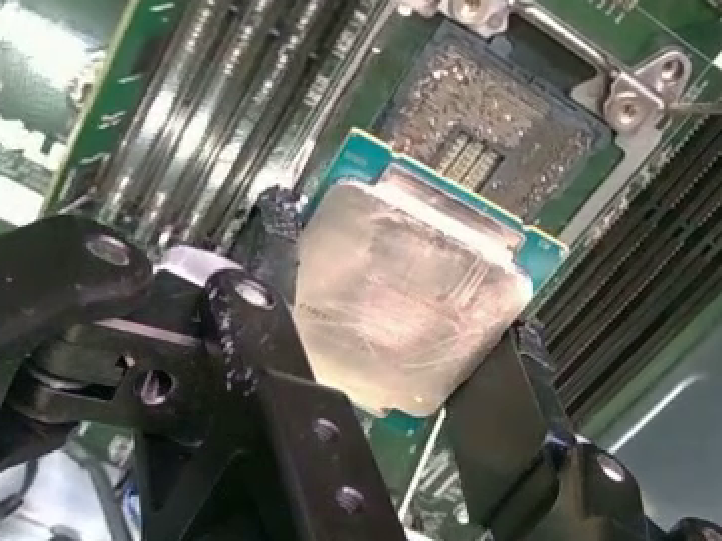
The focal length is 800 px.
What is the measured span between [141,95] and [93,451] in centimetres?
11.4

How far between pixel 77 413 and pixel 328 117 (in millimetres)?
118

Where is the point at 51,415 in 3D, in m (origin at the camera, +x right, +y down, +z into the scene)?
(-0.038, 0.018, 0.095)

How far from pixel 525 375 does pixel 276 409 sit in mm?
64

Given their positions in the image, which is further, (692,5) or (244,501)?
(692,5)

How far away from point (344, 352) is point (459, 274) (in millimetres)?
26

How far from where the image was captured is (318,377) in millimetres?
152

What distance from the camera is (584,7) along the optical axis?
0.620 feet

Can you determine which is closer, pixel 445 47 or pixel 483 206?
pixel 483 206

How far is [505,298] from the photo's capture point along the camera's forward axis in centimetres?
14.4

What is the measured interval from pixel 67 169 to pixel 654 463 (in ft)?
0.580

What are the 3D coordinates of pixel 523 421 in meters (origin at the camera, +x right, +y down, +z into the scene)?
(0.027, 0.025, 0.131)

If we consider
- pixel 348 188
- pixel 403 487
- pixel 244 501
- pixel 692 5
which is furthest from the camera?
pixel 403 487

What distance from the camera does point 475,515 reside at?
130 mm

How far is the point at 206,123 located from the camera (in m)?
0.198

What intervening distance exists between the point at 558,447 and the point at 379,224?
0.047 metres

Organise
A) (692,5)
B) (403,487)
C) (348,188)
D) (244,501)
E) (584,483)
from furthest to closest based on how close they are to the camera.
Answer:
(403,487), (692,5), (348,188), (584,483), (244,501)

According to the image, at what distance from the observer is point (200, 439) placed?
0.352 ft

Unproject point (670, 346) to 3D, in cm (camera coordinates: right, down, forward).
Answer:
(9.0, 2.3, 23.4)

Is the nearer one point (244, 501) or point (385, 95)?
point (244, 501)

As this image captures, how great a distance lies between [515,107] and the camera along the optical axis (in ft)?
0.647

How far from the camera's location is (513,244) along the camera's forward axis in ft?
0.466

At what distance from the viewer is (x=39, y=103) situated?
0.197m
